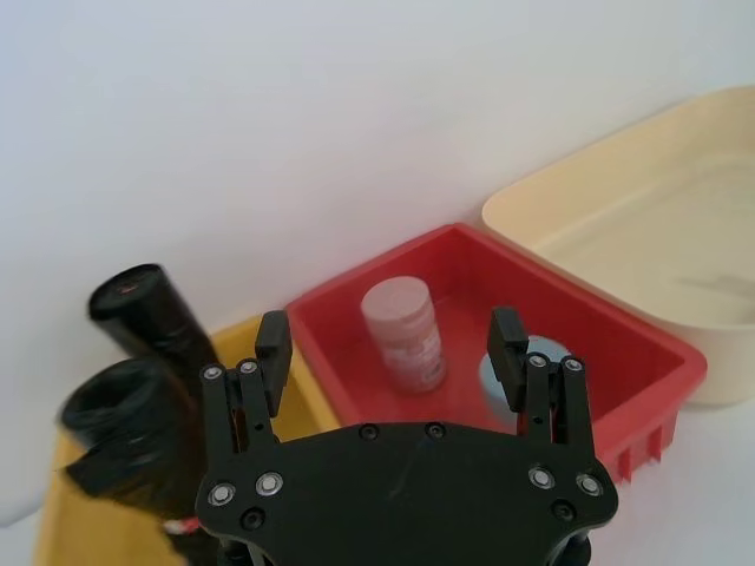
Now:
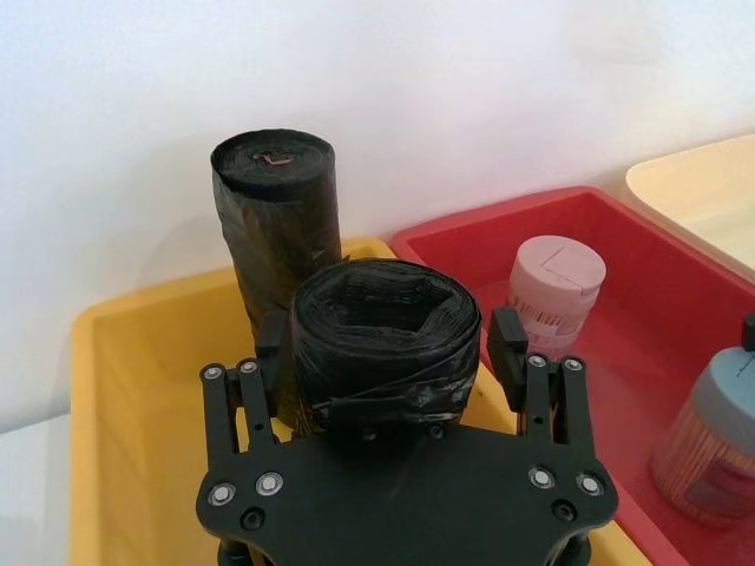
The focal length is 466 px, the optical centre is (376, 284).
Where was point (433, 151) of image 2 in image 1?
[289, 238]
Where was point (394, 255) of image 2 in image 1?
hidden
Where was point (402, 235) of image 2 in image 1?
[291, 305]
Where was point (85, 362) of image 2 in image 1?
[57, 451]
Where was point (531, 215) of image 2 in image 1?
[404, 259]
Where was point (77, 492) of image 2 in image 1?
[37, 538]
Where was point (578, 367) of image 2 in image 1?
on the gripper
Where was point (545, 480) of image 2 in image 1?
on the gripper
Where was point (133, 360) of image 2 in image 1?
hidden
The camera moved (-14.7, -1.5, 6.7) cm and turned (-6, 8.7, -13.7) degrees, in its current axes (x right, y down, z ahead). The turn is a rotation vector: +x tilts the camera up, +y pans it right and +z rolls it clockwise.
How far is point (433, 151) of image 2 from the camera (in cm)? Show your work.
Match in image 1: (289, 238)
Lens distortion: small
Corrected for the turn = (289, 238) rotated by (6, -8.7, 13.7) degrees = (232, 156)
Disparity in x = 232 - 433 = -201 px
Pixels from centre = 232 - 376 = -144 px
Depth = (focal length * move right - pixels from centre * move ahead) / disparity = (466 * (-14.7) - (-144) * 6.7) / (-201) = (-6850.2 - (-964.8)) / (-201) = -5885.4 / (-201) = 29.3 cm
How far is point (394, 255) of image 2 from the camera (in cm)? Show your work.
Match in image 1: hidden, so can't triangulate
Estimated depth ~ 30.6 cm
